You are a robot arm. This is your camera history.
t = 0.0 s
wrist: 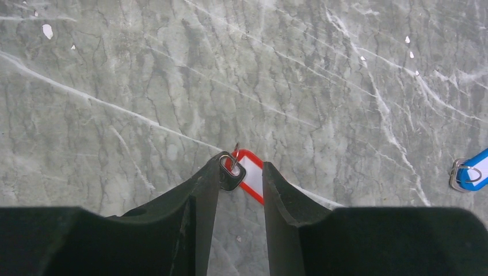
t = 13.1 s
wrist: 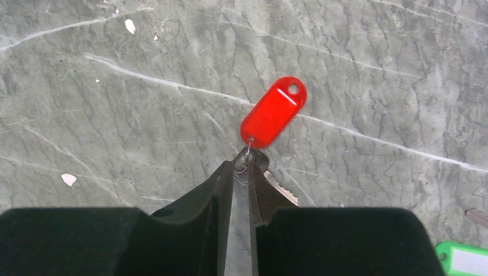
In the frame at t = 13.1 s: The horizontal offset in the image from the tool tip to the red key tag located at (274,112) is 21 mm right.
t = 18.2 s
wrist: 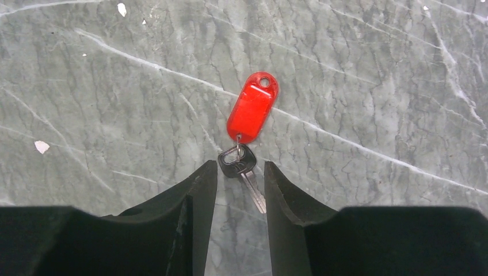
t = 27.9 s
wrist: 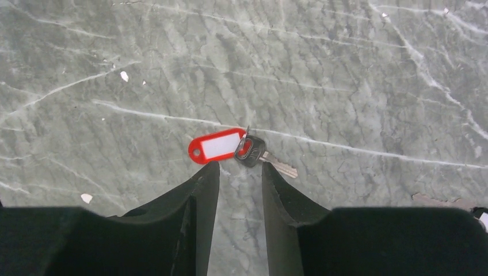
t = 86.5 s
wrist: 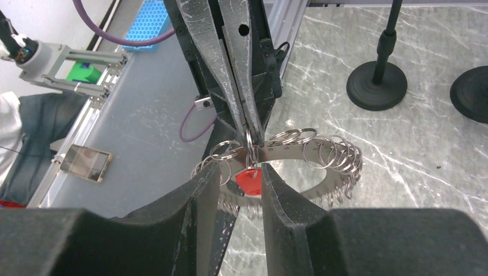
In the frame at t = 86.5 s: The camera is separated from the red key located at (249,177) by 176 mm.
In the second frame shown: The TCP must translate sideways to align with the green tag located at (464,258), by 155 mm right.
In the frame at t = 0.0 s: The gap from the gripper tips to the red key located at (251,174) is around 20 mm.
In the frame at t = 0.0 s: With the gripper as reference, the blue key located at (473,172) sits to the right.
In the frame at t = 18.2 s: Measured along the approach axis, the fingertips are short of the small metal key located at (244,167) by 12 mm.
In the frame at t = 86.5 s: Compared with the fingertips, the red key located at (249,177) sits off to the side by 6 mm right.
